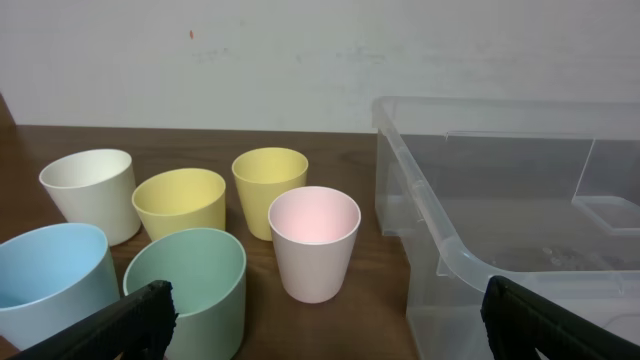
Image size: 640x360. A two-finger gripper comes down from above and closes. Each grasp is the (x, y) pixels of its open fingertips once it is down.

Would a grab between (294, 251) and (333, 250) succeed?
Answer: No

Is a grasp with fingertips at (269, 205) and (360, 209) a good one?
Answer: No

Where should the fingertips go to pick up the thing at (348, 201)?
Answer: [[261, 235], [367, 235]]

